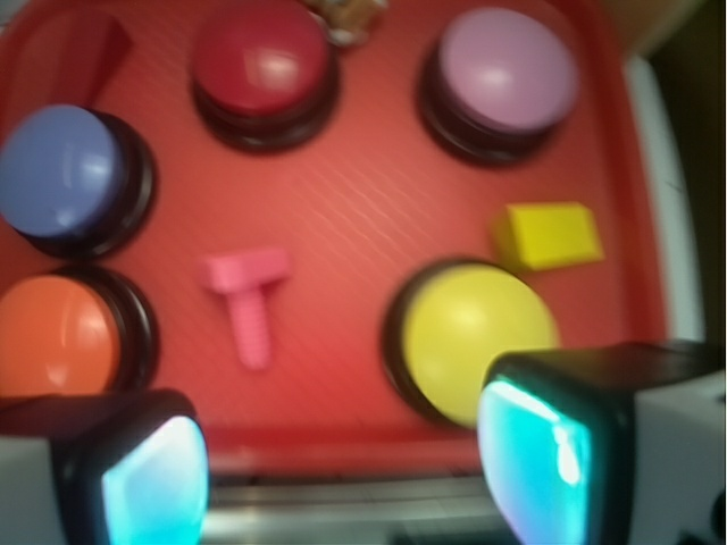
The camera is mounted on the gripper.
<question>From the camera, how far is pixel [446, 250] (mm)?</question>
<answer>About 208 mm.</answer>
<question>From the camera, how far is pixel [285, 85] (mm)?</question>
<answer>About 188 mm.</answer>
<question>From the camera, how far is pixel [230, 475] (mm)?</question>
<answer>About 182 mm.</answer>
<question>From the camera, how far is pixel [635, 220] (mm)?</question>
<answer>About 203 mm.</answer>
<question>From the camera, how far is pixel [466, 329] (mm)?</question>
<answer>About 168 mm.</answer>
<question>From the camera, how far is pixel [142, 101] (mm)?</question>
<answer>About 218 mm.</answer>
